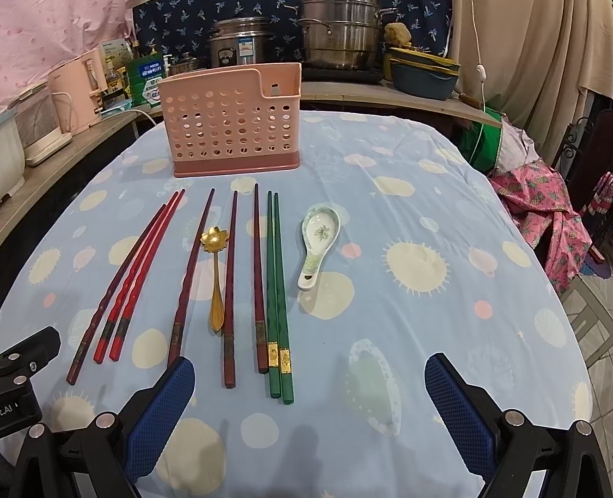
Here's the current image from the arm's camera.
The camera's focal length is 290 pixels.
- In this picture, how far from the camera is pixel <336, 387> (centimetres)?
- The depth is 17.5 cm.
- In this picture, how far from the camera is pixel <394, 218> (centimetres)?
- The depth is 30.7 cm.
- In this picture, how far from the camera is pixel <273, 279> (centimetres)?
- The depth is 24.1 cm.
